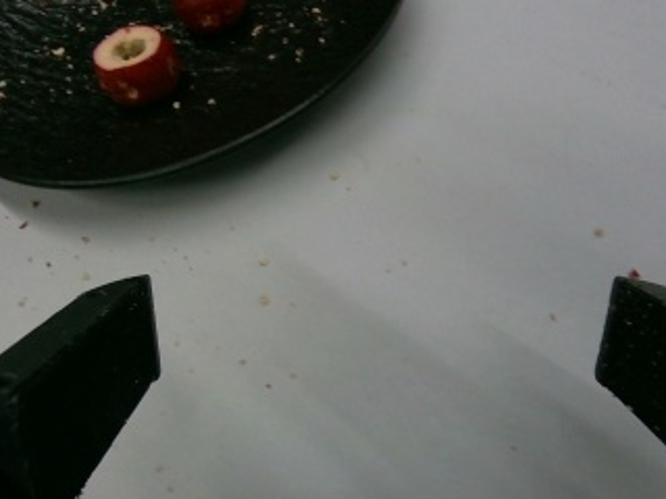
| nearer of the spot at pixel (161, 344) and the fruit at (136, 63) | the spot at pixel (161, 344) |
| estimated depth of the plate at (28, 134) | 17.2 centimeters |
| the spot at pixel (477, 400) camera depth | 11.8 centimeters |
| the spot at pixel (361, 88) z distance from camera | 17.8 centimeters |
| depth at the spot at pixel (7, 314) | 15.4 centimeters |
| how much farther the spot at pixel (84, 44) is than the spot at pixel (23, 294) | 4.9 centimeters |
